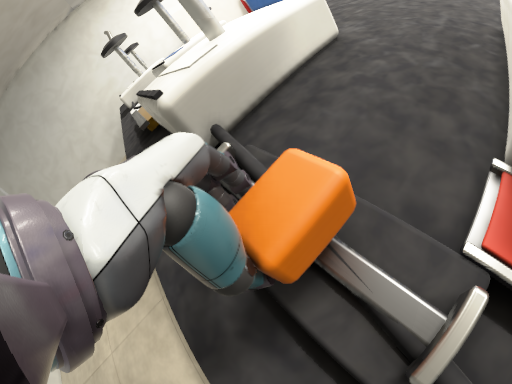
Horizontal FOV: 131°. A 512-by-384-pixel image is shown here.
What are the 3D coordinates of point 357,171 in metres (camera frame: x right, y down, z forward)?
(0.124, -0.025, 0.254)

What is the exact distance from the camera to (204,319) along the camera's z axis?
0.243 metres

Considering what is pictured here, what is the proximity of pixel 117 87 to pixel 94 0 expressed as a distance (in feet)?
6.766

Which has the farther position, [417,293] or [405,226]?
[405,226]

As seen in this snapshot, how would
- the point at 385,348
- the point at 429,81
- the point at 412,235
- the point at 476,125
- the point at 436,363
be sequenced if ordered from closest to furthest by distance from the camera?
the point at 436,363 < the point at 385,348 < the point at 412,235 < the point at 476,125 < the point at 429,81

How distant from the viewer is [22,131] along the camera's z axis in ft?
8.631

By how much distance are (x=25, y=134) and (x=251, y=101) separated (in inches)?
206.83

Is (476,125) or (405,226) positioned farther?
(476,125)

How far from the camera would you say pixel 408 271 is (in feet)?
0.464

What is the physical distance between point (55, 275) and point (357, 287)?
17.4 cm

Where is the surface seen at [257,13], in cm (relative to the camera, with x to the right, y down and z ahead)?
(0.4, -52.7, 51.7)

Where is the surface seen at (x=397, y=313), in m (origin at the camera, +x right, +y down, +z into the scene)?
(0.099, 0.085, 0.119)

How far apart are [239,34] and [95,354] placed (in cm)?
275.6

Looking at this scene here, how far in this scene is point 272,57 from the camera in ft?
1.389

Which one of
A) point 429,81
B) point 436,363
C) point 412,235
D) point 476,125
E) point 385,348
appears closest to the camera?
point 436,363

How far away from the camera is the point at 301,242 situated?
0.131m

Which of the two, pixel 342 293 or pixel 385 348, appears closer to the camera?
pixel 385 348

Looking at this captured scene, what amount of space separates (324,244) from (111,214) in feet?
0.435

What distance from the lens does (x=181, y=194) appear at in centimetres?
9.5

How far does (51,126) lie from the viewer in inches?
119.59

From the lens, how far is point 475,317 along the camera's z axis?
0.072 m

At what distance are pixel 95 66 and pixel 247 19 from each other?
4525 mm

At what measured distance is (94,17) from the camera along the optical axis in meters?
2.605
